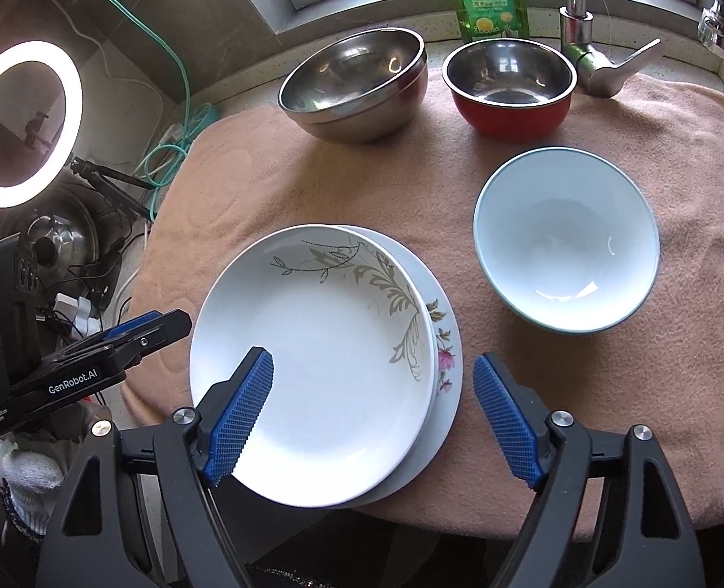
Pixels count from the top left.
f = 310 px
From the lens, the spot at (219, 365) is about 21 centimetres away.
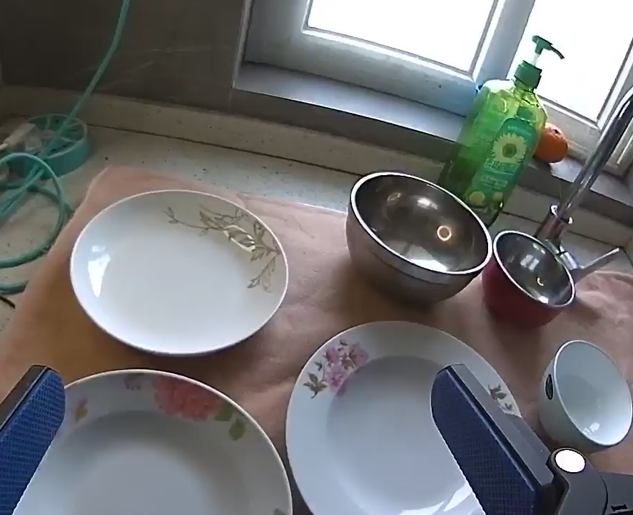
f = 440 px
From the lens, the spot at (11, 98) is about 47 centimetres away.
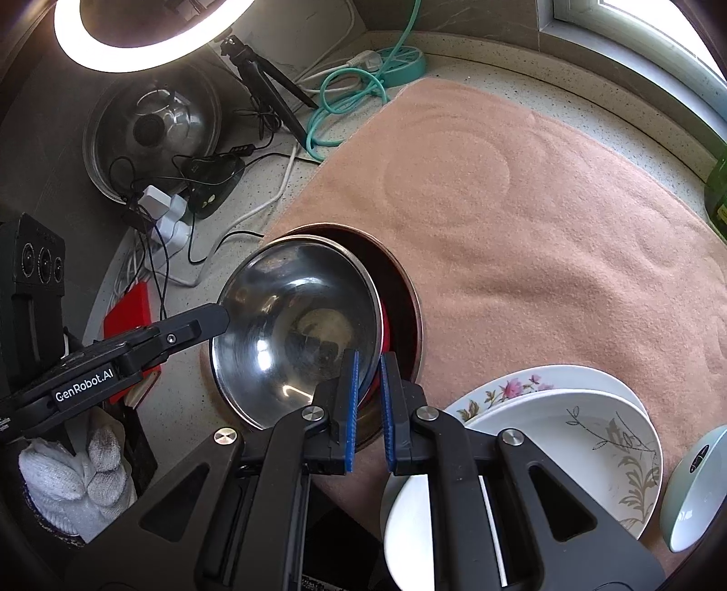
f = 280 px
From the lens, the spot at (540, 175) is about 19 centimetres away.
